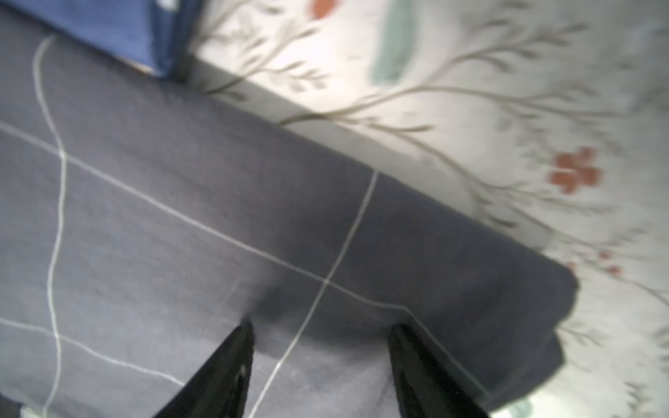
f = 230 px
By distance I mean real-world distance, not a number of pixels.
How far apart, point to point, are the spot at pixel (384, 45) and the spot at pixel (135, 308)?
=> 128 mm.
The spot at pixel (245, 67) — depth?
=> 76 mm.
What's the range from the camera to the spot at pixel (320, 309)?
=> 89 mm.
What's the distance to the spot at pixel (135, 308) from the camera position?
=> 94 mm.
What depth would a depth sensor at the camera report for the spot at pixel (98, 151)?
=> 74 mm.
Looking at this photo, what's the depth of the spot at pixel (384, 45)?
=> 70 mm.
